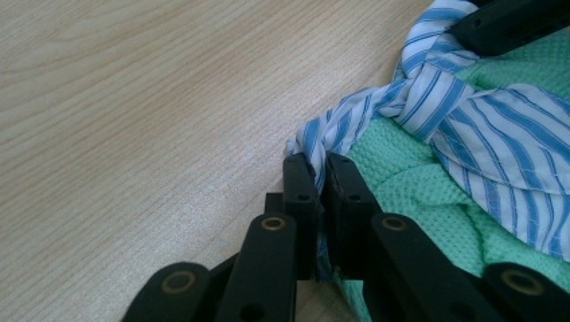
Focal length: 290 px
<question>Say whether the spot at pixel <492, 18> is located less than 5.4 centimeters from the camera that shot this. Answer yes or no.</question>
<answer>No.</answer>
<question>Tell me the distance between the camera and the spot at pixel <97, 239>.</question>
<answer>Depth: 10.2 centimeters.</answer>
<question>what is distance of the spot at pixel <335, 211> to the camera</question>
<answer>It's roughly 7.7 centimeters from the lens.</answer>
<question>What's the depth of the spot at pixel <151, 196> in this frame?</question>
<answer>That's 10.7 centimeters.</answer>
